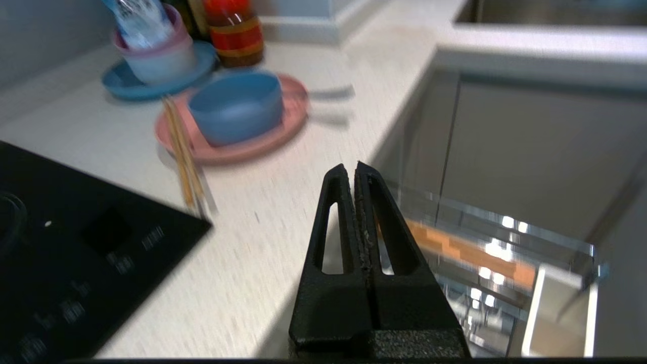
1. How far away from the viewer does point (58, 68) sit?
59.3 cm
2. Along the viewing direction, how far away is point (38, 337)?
24.8 cm
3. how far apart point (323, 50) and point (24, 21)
49.7 cm
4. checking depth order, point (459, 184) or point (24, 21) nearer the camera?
Point (24, 21)
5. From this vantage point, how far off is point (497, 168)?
67.1 cm
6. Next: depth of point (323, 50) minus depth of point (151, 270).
33.7 cm
